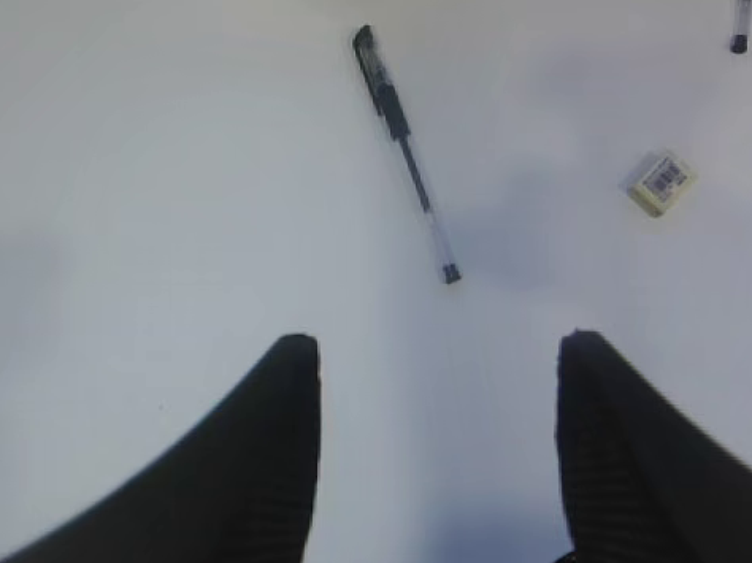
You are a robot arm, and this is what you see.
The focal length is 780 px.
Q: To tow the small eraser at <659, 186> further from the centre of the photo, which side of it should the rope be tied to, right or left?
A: right
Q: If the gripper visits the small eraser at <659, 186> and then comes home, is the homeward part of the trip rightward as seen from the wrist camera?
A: no
